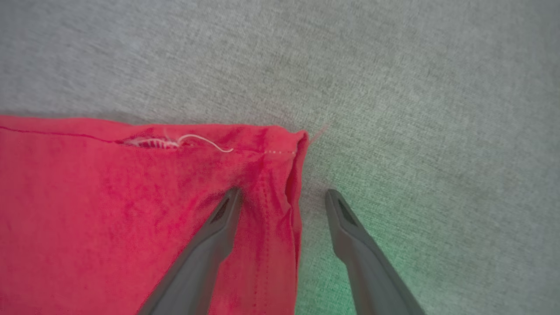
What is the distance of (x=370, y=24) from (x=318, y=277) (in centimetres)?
12.7

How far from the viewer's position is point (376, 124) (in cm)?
10.6

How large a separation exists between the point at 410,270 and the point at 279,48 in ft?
0.412

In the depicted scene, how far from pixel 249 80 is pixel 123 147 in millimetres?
64

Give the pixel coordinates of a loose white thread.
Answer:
(201,138)

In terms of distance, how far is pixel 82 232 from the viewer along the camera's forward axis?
9.3cm

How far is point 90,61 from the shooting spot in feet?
0.307

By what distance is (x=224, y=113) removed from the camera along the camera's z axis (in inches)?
3.94

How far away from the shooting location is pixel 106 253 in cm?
9.3

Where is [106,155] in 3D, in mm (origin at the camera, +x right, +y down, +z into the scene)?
(-77, -1, 93)

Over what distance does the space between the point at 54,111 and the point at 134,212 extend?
0.197 ft

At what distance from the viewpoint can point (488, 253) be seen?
0.334ft

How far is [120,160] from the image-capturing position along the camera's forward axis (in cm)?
9.3

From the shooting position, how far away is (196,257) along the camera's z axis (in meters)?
0.067

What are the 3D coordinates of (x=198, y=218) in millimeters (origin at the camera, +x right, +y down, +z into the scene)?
(-36, 28, 95)
